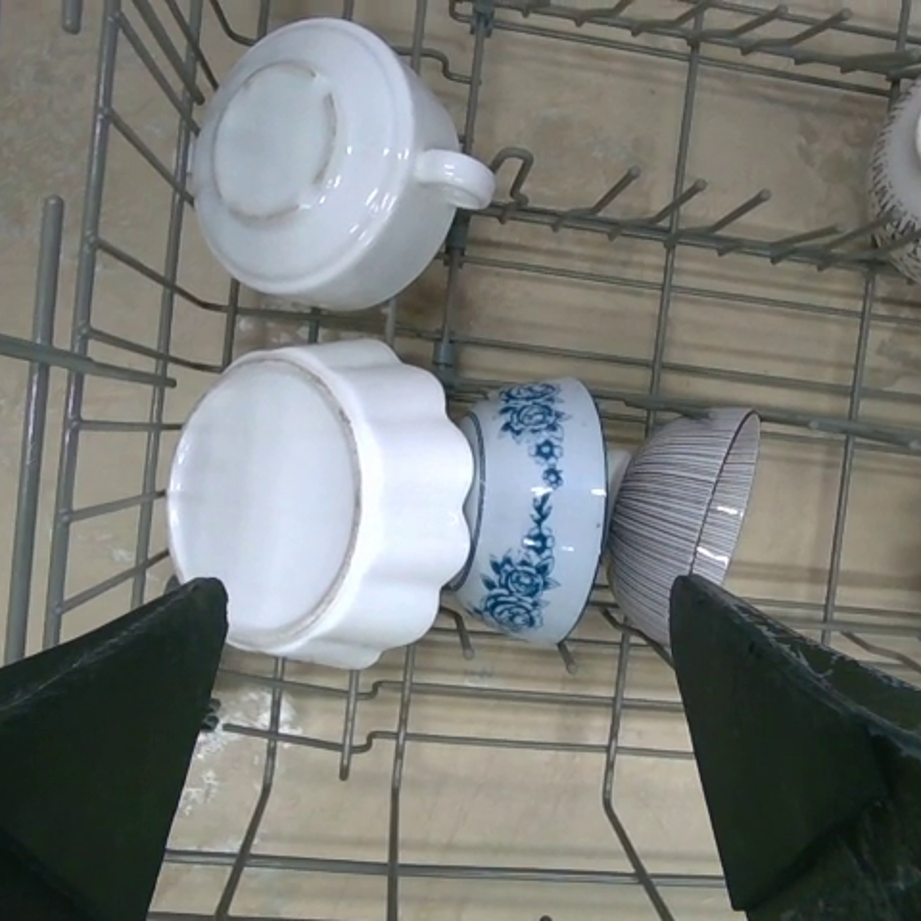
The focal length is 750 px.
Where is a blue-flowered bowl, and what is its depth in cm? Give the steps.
Pixel: (536, 507)
Endpoints: (524, 638), (536, 383)
Size in the image = √((536 - 524)² + (638 - 383)²) = 255 px
True size ≈ 10.2 cm
Depth = focal length × true size / size in the image = 750 × 10.2 / 255 = 30.0 cm
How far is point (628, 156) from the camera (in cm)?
40.7
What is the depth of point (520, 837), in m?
0.412
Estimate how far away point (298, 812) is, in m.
0.398
